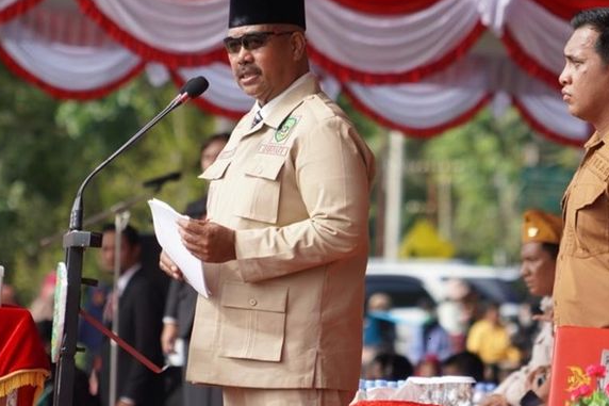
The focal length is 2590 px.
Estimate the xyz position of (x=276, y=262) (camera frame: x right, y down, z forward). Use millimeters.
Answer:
(-83, 175, 7570)

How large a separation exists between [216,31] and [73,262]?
20.7ft

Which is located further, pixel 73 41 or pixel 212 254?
pixel 73 41

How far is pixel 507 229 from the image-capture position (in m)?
69.2

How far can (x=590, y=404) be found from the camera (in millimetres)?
7060

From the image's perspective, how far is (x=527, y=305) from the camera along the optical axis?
120ft

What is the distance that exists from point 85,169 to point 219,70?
1816 cm

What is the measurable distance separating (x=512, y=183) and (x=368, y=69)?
51181 millimetres

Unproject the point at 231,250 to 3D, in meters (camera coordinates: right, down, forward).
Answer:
(-0.21, 0.14, 7.59)

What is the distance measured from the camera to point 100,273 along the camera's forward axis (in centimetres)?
3967

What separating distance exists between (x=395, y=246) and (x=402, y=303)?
78.6 ft

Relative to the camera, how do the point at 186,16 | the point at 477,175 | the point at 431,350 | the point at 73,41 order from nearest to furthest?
the point at 186,16 < the point at 73,41 < the point at 431,350 < the point at 477,175

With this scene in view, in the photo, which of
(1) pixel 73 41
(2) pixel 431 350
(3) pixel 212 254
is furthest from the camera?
(2) pixel 431 350

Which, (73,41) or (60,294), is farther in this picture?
(73,41)

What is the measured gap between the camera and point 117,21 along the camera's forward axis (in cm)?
1396

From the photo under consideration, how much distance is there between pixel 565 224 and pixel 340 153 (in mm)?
826

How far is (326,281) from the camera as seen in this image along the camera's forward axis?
7753 millimetres

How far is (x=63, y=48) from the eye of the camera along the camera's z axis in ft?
57.9

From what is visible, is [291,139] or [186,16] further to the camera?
[186,16]

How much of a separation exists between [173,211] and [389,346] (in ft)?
59.4

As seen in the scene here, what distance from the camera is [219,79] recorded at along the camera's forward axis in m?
18.8

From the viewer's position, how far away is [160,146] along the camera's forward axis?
1550 inches

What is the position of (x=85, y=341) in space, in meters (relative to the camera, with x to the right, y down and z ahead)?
(-1.60, 1.01, 18.93)
